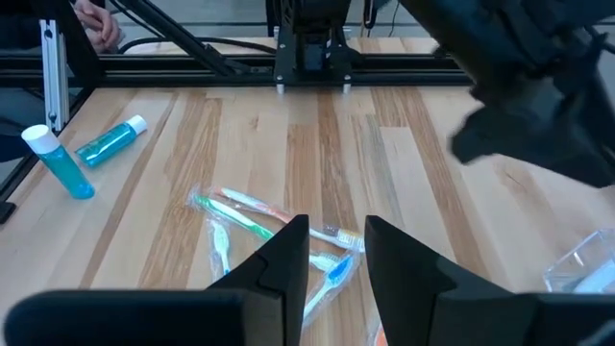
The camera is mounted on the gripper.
Question: I'm aiming for the blue bottle near (39, 137): left or right from here?
Answer: Left.

Question: From the wrist camera view, how far is the blue toothbrush near (336, 277) from the fingertips?
Answer: About 20.3 cm.

Question: Distance the end effector must still advance to come level with the blue bottle near (39, 137)?
Answer: About 19.3 cm.

